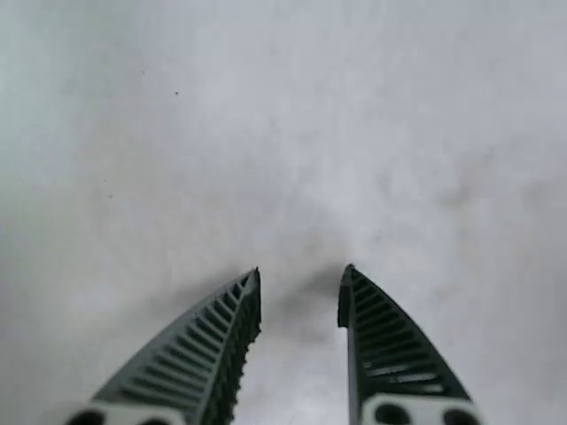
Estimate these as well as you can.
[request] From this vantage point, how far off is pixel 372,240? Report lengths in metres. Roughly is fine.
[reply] 0.13 m
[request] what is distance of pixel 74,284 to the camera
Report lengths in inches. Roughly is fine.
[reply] 5 in
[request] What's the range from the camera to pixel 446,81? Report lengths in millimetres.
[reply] 126 mm
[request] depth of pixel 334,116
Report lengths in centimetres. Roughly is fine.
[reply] 13 cm
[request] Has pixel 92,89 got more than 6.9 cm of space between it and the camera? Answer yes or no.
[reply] Yes
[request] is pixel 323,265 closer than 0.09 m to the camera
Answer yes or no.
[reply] No
